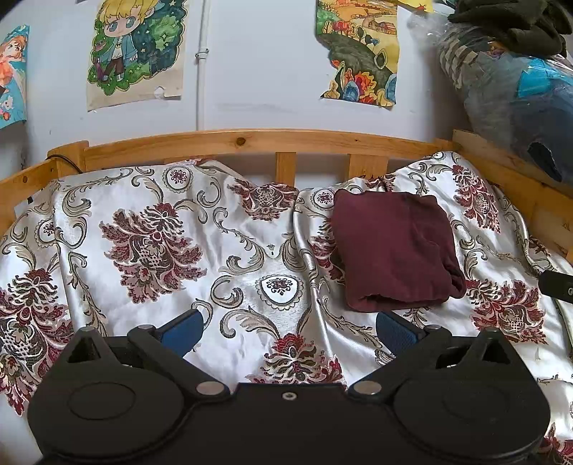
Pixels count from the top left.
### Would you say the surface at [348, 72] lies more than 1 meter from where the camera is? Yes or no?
no

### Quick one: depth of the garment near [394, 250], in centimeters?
43.1 centimeters

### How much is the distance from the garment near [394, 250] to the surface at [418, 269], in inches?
2.4 inches

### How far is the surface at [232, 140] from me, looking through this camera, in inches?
22.1 inches

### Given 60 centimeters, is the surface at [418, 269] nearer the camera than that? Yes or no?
yes

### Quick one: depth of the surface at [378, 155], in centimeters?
66.2 centimeters

